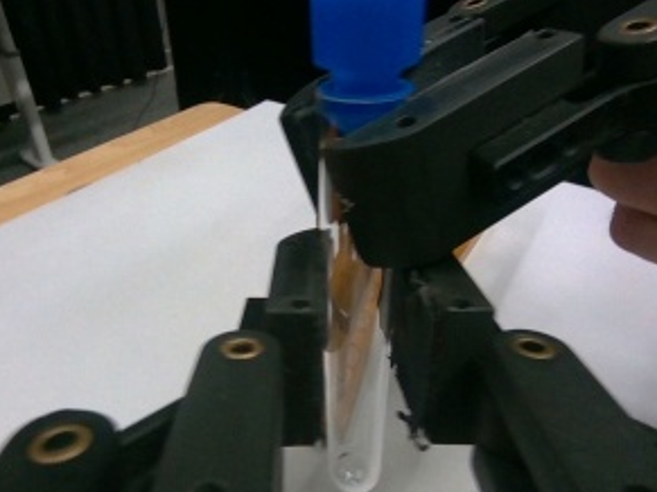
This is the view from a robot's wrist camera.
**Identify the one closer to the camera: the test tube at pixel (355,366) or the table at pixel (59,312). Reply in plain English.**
I'd say the test tube.

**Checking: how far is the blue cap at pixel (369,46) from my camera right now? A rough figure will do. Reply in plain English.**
Looks like 0.07 m.

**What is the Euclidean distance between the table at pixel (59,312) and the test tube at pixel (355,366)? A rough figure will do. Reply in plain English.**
About 0.27 m apart.

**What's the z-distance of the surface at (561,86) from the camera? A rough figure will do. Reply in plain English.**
0.08 m from the camera.

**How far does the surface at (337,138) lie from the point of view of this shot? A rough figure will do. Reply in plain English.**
Somewhere near 0.08 m.

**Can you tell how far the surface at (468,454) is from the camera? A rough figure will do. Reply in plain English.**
Estimated at 0.24 m.

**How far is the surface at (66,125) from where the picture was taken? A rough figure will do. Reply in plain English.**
About 2.01 m from the camera.

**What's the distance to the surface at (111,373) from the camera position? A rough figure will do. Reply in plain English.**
Its depth is about 0.27 m.

